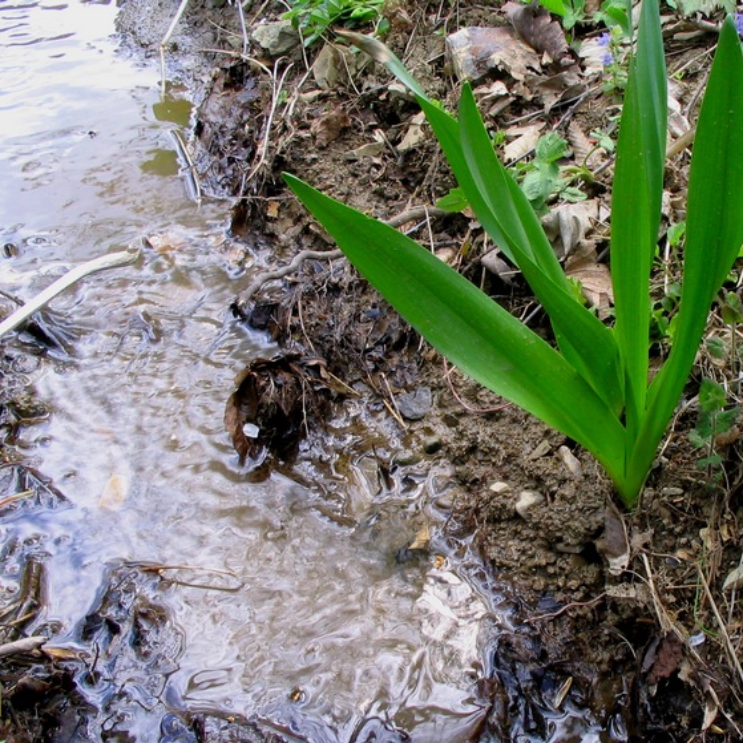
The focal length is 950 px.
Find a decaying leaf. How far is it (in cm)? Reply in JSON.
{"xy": [277, 404], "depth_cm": 62.3}
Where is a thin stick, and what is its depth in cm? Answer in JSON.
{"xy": [726, 638], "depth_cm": 45.3}
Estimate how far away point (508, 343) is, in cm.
44.1
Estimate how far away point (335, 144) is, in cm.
83.3
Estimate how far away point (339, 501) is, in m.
0.593
